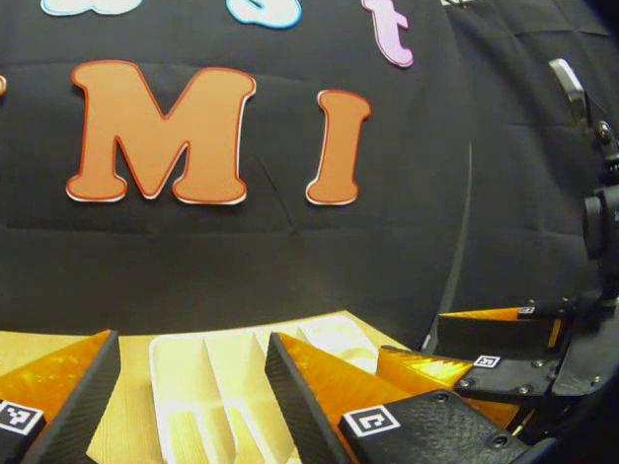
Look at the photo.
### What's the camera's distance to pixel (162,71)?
roughly 0.487 meters

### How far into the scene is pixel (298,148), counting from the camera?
roughly 0.679 meters

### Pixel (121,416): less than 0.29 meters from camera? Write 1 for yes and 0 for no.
0

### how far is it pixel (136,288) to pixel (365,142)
roughly 0.677 meters

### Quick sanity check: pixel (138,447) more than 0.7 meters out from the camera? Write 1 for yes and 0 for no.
0

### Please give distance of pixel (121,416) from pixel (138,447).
roughly 0.089 meters

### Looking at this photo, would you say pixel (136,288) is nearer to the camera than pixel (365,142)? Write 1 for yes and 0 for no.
1

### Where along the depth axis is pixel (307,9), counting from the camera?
roughly 0.589 meters

